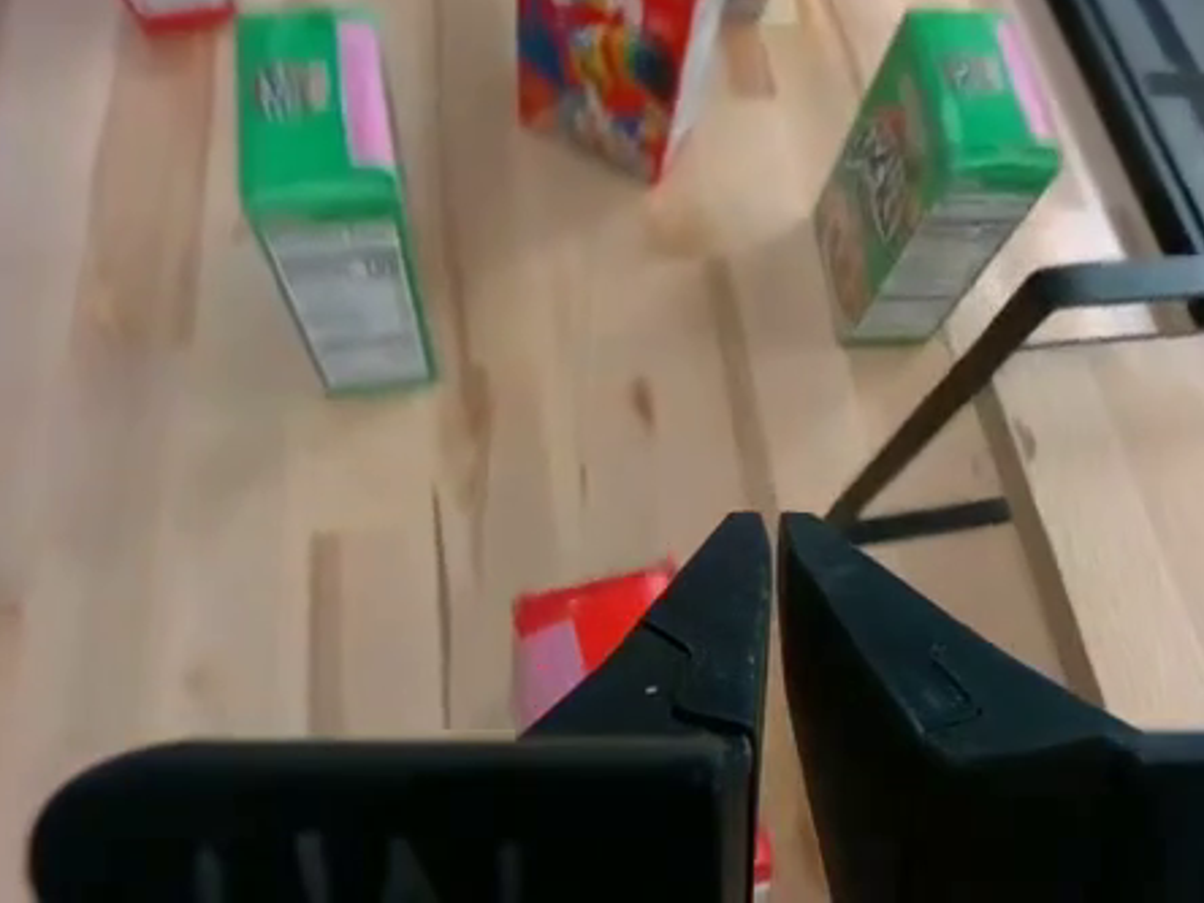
Q: Is the green cereal box at pixel (947, 161) more or less of a hazard to an arm working on the left side of the view than to one on the right?
A: less
Q: Which way, left or right, should the robot turn its wrist to bring the green cereal box at pixel (947, 161) to the middle of the picture?
A: right
